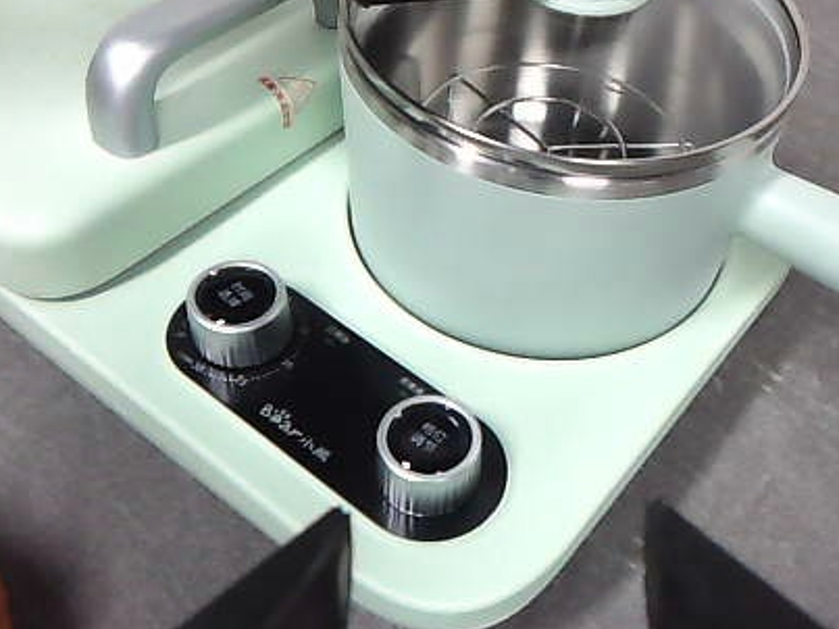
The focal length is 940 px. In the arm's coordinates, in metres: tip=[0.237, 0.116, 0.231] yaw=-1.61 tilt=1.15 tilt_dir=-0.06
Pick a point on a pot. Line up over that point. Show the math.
Pot: pixel (517, 190)
Spot straight below the gripper: below the picture
Gap right in the picture ≈ 0.009 m
Gap up in the picture ≈ 0.154 m
Picture right, in the arm's axes = (cos(yaw), sin(yaw)) = (cos(-1.61), sin(-1.61)) = (-0.039, -0.999)
Picture up, in the arm's axes = (-sin(yaw), cos(yaw)) = (0.999, -0.039)
Move = gap right × picture right + gap up × picture up = 0.009 × (-0.039, -0.999) + 0.154 × (0.999, -0.039) = (0.153, -0.015) m
Goal = tip + move = (0.237, 0.116) + (0.153, -0.015) = (0.390, 0.101) m
Length of the move = √(0.153² + (-0.015)²) = 0.154 m
Lined up already (within 0.02 m)? 0.154 ≥ 0.02, so no
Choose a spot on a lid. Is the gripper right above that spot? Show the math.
Lid: pixel (615, 96)
Spot straight below the gripper: below the picture
Gap right in the picture ≈ 0.051 m
Gap up in the picture ≈ 0.255 m
Picture right, in the arm's axes = (cos(yaw), sin(yaw)) = (cos(-1.61), sin(-1.61)) = (-0.039, -0.999)
Picture up, in the arm's axes = (-sin(yaw), cos(yaw)) = (0.999, -0.039)
Move = gap right × picture right + gap up × picture up = 0.051 × (-0.039, -0.999) + 0.255 × (0.999, -0.039) = (0.253, -0.061) m
Goal = tip + move = (0.237, 0.116) + (0.253, -0.061) = (0.490, 0.055) m
Length of the move = √(0.253² + (-0.061)²) = 0.260 m
Lined up (within 0.02 m)? 0.260 ≥ 0.02, so no
